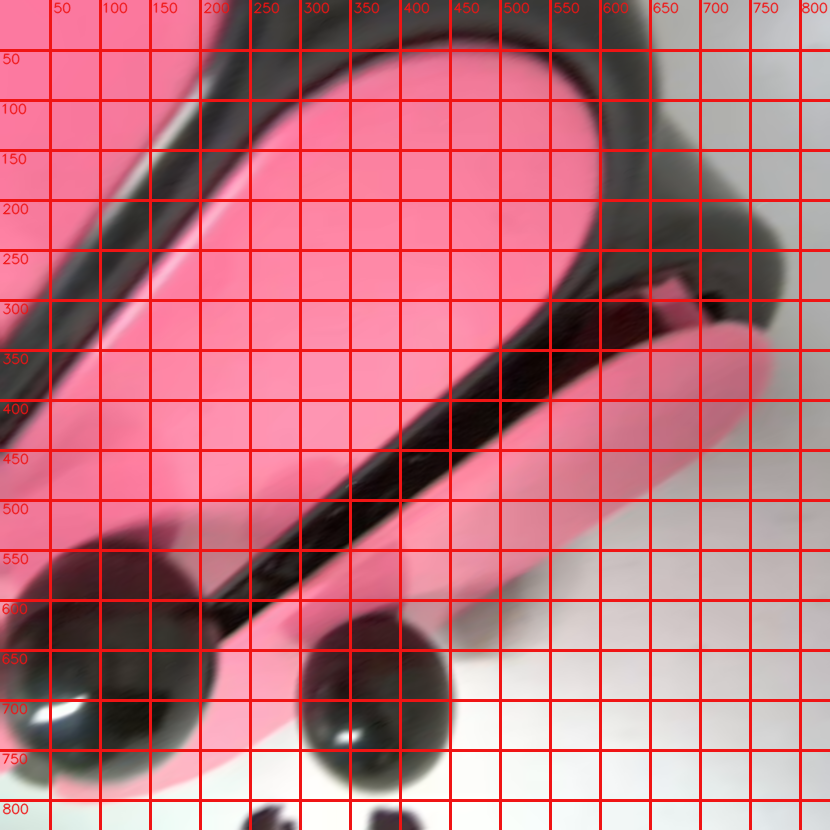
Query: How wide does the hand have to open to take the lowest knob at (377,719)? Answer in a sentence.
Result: To fit around the lowest knob at (377,719), the fingers should spread 0.026 metres.
